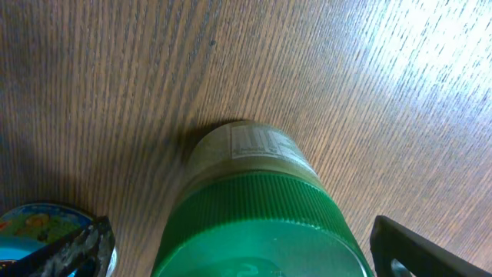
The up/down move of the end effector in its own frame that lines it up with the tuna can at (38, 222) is 2.7 centimetres down.
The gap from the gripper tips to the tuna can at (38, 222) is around 11.9 centimetres.
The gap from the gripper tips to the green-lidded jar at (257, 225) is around 3.8 centimetres.
